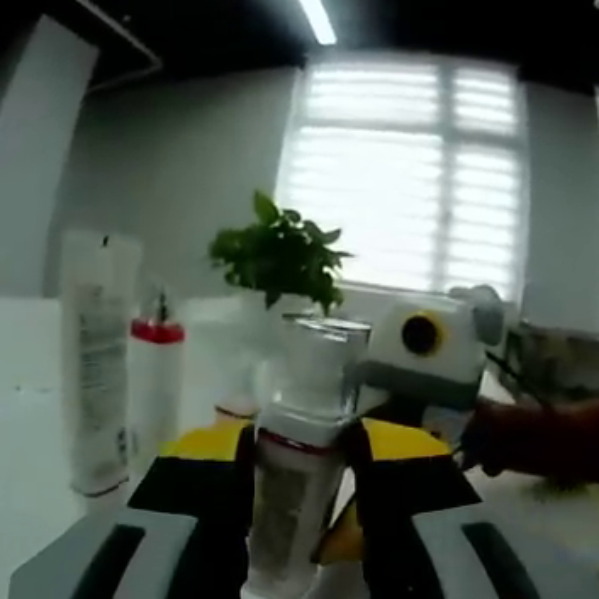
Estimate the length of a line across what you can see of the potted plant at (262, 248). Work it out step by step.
Real size ≈ 34.0 cm
Edge pixels: (222, 229), (337, 285)
Size in pixels = √((337 − 222)² + (285 − 229)²) = 128 px
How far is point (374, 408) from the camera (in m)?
0.200
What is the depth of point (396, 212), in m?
2.322
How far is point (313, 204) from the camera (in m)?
2.495
